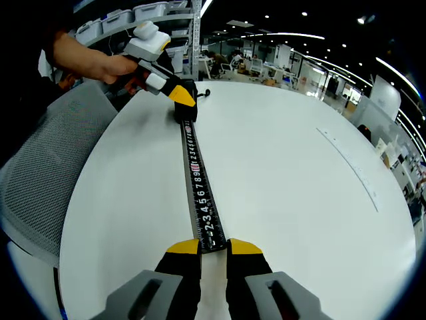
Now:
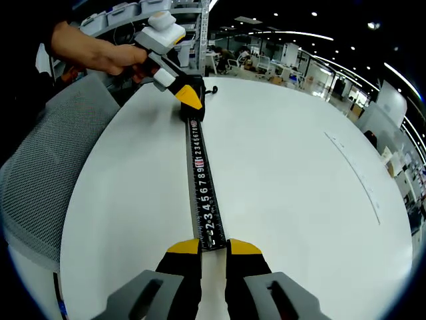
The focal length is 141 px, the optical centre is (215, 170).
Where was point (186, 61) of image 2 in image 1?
[180, 66]
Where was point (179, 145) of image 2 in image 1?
[174, 143]
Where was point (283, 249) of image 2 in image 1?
[278, 233]
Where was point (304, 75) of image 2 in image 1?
[297, 75]
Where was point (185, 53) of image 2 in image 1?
[178, 59]
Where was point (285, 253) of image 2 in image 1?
[280, 237]
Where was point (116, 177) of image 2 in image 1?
[116, 173]
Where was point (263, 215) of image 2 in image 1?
[255, 201]
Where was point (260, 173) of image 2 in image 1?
[251, 164]
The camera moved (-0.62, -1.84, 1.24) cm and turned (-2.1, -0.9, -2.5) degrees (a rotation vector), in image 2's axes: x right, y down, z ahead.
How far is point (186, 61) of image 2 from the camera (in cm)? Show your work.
In image 1: (180, 66)
Lens distortion: too large to triangulate
Depth ≈ 94.0 cm
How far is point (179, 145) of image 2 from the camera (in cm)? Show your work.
In image 1: (174, 143)
Lens distortion: small
Without the rotation = (174, 143) rotated by (2.1, 0.9, 2.5) degrees = (177, 136)
Disparity in y = 136 − 145 = -9 px, too small to triangulate
Depth ≈ 21.6 cm
